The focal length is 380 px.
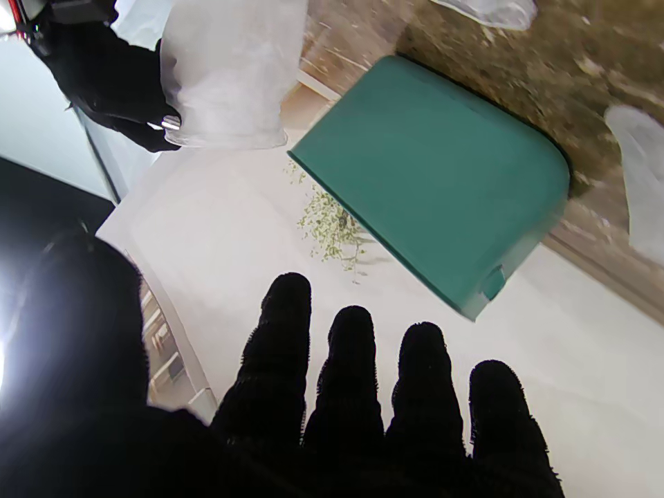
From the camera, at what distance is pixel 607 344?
501 millimetres

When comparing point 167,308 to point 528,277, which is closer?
point 528,277

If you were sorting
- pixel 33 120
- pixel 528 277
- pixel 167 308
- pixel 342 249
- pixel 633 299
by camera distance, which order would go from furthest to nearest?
pixel 33 120, pixel 167 308, pixel 342 249, pixel 528 277, pixel 633 299

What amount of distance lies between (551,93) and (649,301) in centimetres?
33.2

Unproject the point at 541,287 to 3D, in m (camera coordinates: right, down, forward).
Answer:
(0.307, 0.056, 0.560)

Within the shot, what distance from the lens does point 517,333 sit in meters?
0.556

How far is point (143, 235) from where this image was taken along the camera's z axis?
1073 mm

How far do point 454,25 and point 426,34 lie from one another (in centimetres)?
4.1

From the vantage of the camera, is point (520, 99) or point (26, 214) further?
point (26, 214)

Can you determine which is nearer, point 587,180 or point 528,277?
point 587,180

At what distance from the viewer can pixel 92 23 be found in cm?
31.1

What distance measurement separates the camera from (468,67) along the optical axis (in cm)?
30.1

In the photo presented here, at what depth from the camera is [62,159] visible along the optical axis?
2.687m

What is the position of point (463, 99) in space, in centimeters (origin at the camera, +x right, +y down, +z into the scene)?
(11.0, -12.6, 32.4)

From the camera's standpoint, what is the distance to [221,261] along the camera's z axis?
35.06 inches

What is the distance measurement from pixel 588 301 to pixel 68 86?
2.119 feet

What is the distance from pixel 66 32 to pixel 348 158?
0.827 ft

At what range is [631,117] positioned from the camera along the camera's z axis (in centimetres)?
21.6

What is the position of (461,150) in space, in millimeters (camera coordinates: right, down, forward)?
(106, -80, 314)

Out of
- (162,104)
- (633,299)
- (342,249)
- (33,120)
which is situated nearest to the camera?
(162,104)

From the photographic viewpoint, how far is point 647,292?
1.373ft

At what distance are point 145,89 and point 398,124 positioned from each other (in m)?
0.224

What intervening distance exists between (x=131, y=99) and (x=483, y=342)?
54.4 cm
